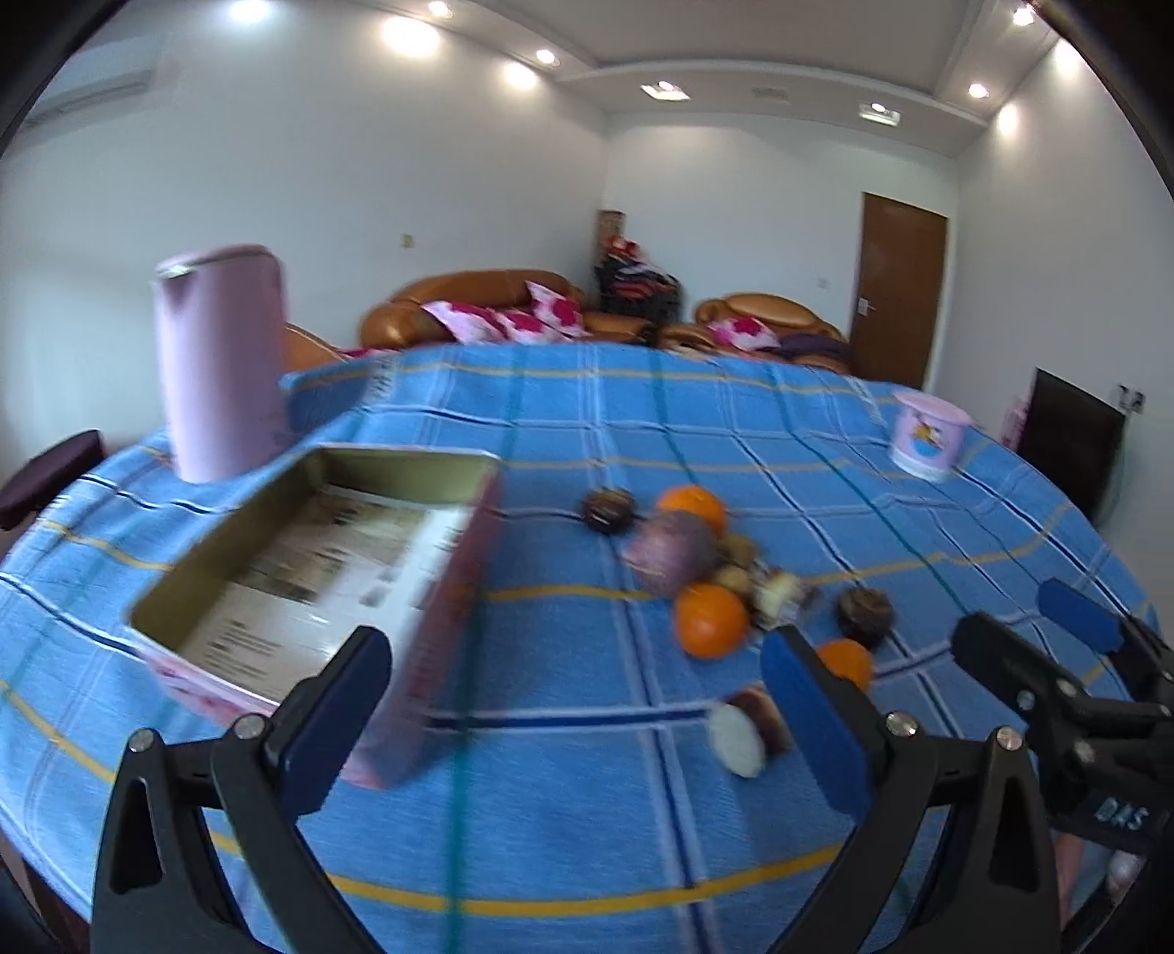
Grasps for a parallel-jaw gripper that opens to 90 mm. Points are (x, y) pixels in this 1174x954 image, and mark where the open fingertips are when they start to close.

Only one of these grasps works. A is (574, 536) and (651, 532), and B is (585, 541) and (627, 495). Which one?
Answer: B

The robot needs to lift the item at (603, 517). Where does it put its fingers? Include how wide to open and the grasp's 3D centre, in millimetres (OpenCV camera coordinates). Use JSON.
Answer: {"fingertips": [[569, 514], [641, 511]], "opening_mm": 49, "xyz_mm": [21, 7, 298]}

